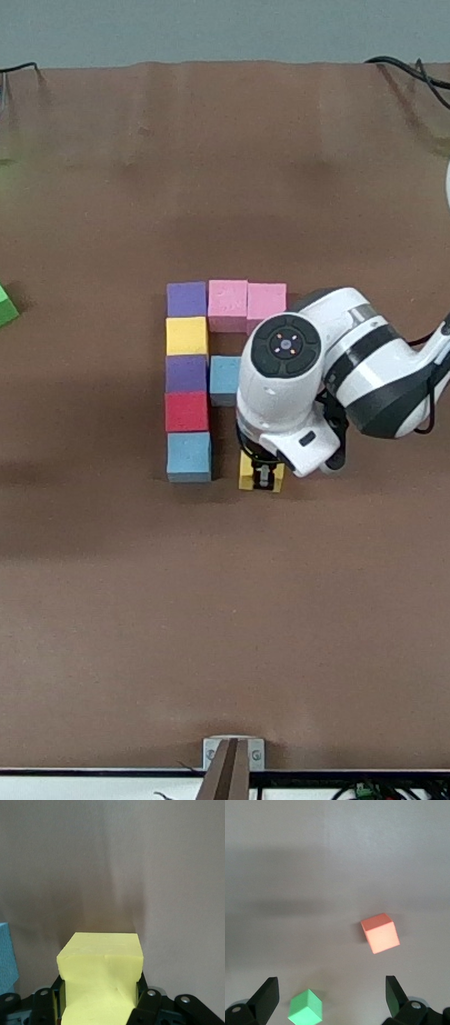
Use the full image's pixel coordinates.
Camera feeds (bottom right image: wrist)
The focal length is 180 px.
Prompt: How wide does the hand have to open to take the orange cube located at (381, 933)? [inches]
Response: 2.6 inches

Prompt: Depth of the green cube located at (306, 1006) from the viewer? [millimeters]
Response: 437 millimeters

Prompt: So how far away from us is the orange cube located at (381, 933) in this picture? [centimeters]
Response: 38.9 centimeters

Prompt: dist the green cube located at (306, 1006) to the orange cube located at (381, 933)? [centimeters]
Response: 25.6 centimeters

